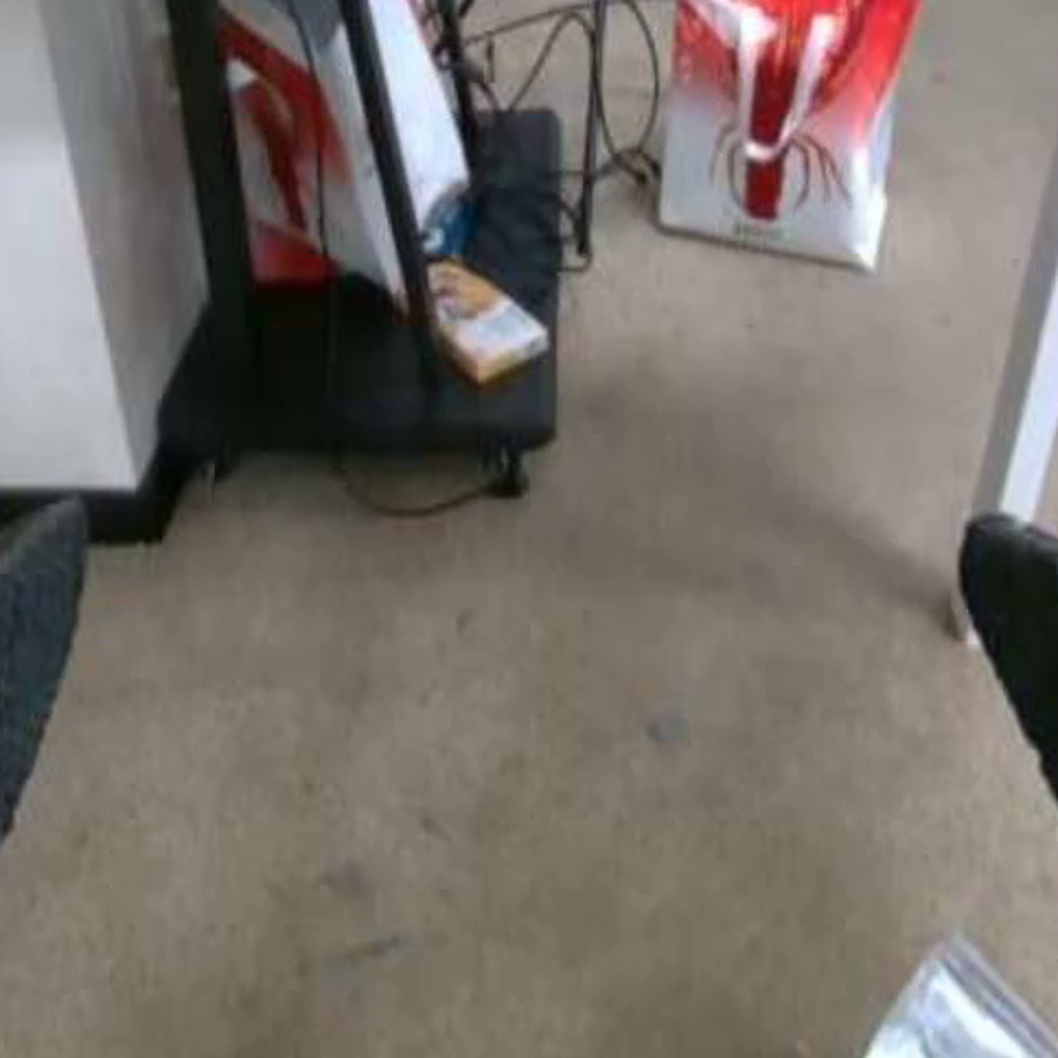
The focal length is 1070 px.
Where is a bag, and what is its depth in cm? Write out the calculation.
Pixel: (794, 23)
Opposite edges: (674, 67), (893, 102)
Size in pixels = √((893 − 674)² + (102 − 67)²) = 222 px
Real size ≈ 26.9 cm
Distance from the camera = focal length × real size / size in pixels = 1070 × 26.9 / 222 = 129.7 cm
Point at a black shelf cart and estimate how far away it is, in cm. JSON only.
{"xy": [296, 369], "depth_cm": 116.5}
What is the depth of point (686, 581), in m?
1.020
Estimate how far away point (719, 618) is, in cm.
98.5
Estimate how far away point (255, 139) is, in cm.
118.3
